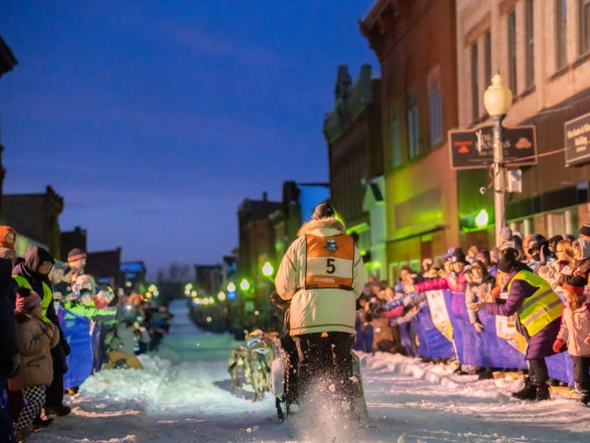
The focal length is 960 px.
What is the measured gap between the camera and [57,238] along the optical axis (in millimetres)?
66307

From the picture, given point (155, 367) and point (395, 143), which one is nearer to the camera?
point (155, 367)

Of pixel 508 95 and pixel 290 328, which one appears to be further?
pixel 508 95

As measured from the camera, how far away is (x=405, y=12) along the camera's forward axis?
31.7 meters

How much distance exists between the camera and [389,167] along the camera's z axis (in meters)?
35.6

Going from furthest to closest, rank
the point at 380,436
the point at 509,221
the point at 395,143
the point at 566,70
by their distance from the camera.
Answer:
the point at 395,143 → the point at 509,221 → the point at 566,70 → the point at 380,436

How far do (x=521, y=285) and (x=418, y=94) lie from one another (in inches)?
817

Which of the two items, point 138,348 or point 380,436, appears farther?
point 138,348

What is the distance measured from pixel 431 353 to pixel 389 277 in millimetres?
19914

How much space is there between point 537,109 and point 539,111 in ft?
0.74

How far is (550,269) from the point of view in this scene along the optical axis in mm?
12180

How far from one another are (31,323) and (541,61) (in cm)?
1421

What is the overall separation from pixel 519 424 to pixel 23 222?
55555mm

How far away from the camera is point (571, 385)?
11.1 metres

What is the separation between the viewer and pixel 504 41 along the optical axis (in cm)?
2301

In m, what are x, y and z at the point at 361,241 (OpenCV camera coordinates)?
(2.95, 0.90, 42.46)

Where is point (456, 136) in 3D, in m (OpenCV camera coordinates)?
(3.12, -1.64, 18.47)

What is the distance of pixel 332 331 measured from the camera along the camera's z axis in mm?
8527

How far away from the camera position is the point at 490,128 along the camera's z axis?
19.3 m

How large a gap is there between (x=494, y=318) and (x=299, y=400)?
5399 mm

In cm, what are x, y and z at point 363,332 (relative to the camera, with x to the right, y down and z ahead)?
(151, 243, 2100)

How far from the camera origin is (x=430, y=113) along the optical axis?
29832 millimetres

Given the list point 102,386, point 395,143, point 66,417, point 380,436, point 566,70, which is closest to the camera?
point 380,436
